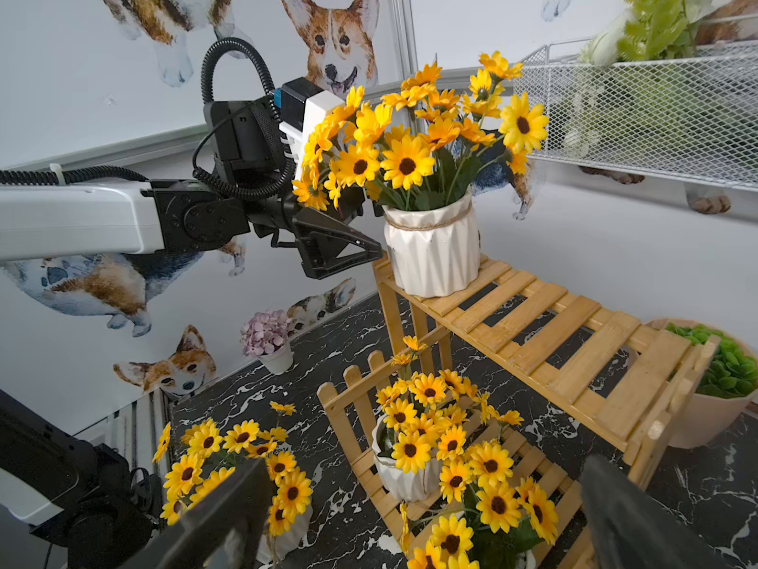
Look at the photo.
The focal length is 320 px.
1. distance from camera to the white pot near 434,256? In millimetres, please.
288 millimetres.
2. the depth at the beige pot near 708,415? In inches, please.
14.9 inches.
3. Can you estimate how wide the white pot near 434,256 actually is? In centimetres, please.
8.5 centimetres.
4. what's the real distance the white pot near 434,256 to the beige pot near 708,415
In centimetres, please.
37.9 centimetres.
